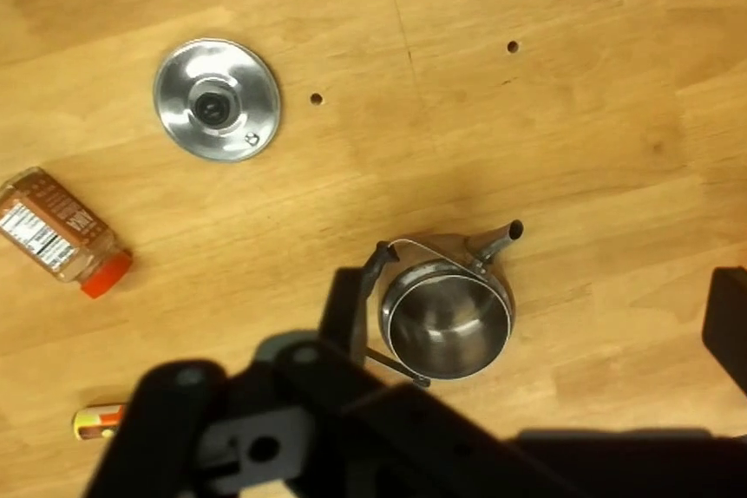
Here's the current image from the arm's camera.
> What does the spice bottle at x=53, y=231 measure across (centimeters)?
Around 5.6 cm across.
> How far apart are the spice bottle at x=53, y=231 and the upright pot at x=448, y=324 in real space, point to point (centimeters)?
Approximately 31.9 cm.
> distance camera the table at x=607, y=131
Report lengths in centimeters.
Somewhere near 52.7 cm.
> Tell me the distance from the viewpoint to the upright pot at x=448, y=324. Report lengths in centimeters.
I'd say 54.5 cm.
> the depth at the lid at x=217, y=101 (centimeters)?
About 47.1 cm from the camera.
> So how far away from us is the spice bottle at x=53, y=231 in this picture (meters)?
Somewhere near 0.487 m.
